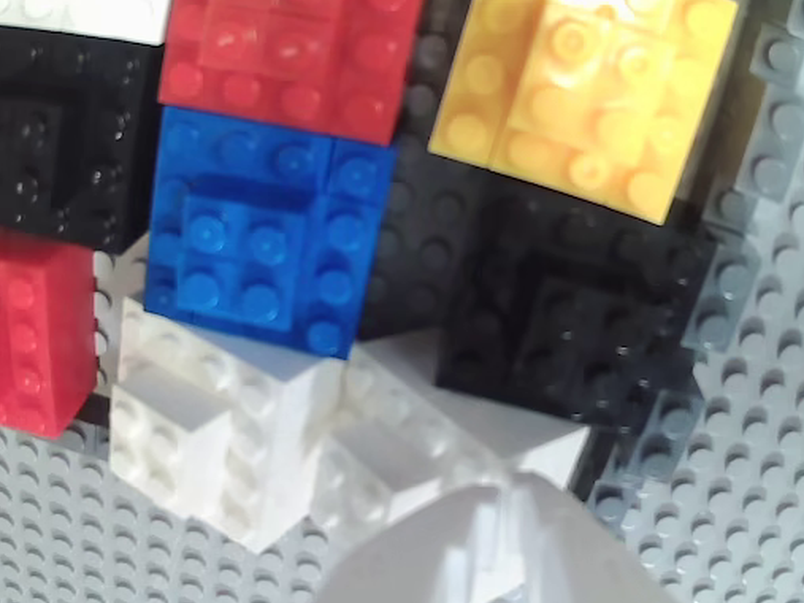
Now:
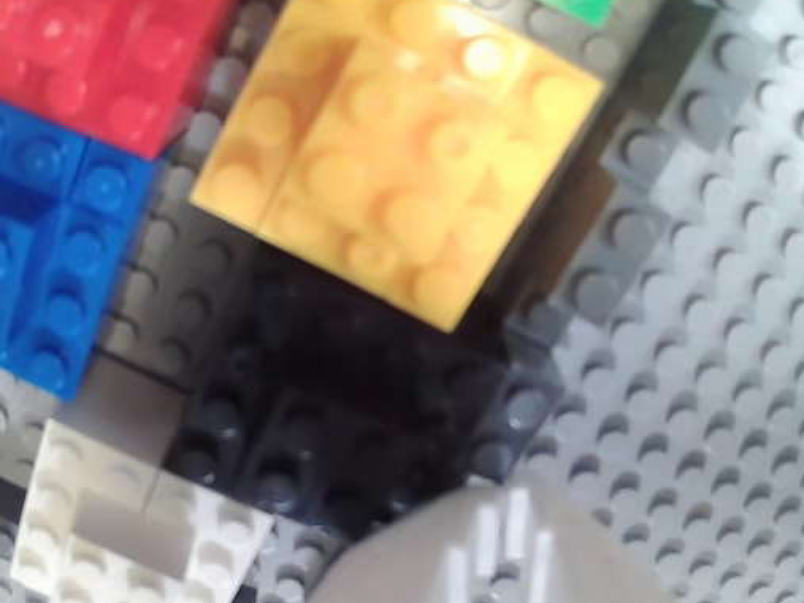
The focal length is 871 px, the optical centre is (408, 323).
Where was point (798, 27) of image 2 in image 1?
out of view
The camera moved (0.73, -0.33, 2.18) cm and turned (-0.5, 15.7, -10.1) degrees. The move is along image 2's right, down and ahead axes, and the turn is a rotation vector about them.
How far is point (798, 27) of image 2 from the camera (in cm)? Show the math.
Match in image 1: out of view, so can't triangulate
Depth by eye ≈ 9.9 cm
